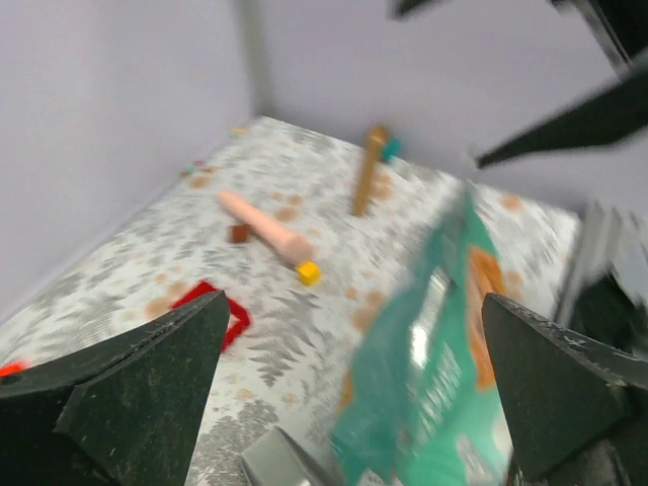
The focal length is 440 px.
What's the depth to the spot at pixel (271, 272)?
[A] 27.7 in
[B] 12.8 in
[A] 27.7 in

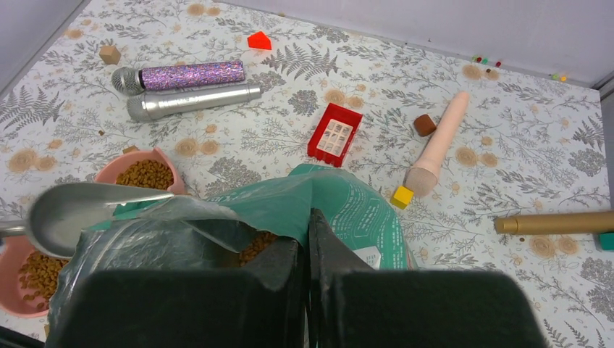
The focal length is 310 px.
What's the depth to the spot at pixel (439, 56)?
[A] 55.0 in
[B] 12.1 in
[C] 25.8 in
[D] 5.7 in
[C] 25.8 in

